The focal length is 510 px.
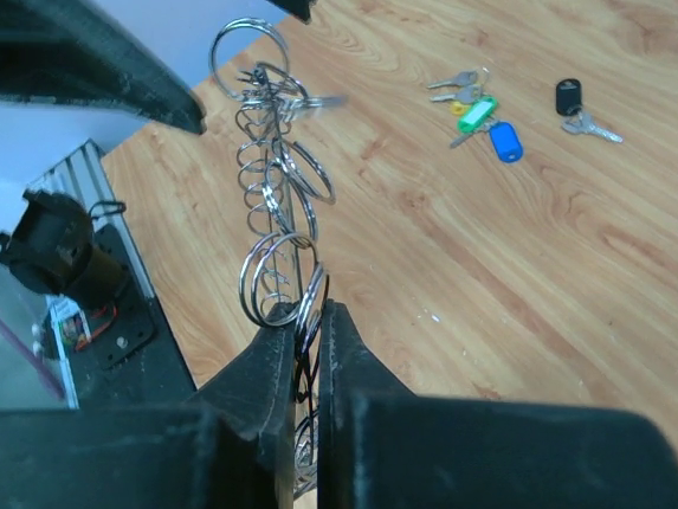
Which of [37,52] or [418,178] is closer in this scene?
[37,52]

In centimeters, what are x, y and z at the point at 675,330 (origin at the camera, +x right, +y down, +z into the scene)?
(23.2, 5.3, 36.3)

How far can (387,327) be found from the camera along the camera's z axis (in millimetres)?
438

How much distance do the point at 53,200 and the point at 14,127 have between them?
0.32m

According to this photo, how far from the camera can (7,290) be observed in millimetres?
640

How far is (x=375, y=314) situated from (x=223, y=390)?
37.1 centimetres

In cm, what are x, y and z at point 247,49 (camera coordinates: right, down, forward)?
(-13.4, -30.1, 73.4)

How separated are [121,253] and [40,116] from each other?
0.28m

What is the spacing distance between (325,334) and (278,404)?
0.04 metres

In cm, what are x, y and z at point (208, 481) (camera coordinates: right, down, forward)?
(-0.9, 1.6, 3.5)

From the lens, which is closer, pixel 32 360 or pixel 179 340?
pixel 179 340

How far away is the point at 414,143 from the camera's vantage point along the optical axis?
0.53 m

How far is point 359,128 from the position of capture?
571mm

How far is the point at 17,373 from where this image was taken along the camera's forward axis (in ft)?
1.83

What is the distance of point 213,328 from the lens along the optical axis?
1.637 ft

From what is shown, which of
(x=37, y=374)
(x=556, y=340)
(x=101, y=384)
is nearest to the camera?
(x=556, y=340)

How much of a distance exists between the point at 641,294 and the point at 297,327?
350 mm

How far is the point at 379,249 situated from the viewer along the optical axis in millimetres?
481

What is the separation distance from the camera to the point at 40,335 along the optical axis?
0.57 meters

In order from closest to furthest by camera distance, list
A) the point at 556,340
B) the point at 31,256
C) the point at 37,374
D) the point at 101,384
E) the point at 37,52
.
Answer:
the point at 37,52
the point at 556,340
the point at 31,256
the point at 101,384
the point at 37,374

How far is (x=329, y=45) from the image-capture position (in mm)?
668

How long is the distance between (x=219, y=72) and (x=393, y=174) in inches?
14.23

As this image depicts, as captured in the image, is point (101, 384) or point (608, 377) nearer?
point (608, 377)
